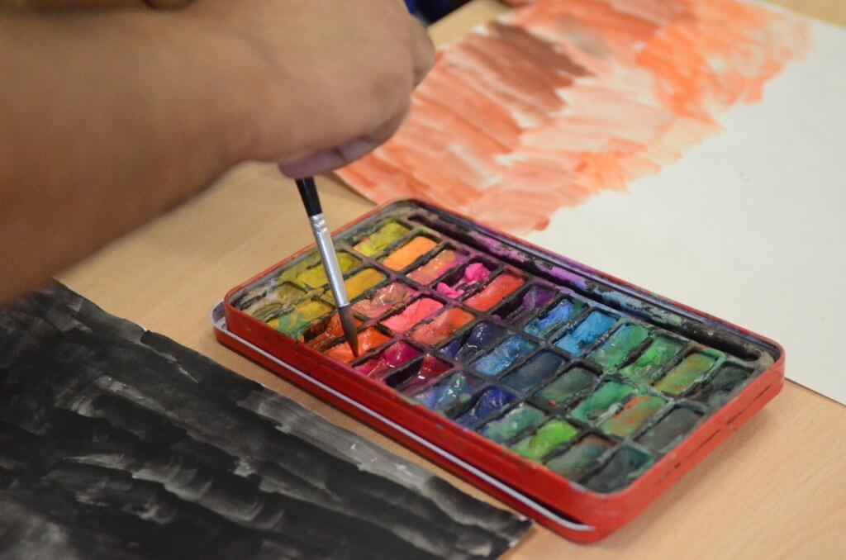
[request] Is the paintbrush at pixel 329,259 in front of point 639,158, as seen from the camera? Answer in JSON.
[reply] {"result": true}
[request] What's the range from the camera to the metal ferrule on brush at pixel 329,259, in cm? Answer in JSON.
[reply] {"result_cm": 57.1}
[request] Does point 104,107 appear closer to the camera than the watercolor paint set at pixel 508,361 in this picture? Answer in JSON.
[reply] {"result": true}
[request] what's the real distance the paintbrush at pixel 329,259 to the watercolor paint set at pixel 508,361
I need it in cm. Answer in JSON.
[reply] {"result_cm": 7.3}
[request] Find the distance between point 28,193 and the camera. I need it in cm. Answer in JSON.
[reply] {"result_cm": 44.5}
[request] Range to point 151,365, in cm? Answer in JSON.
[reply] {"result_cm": 58.5}
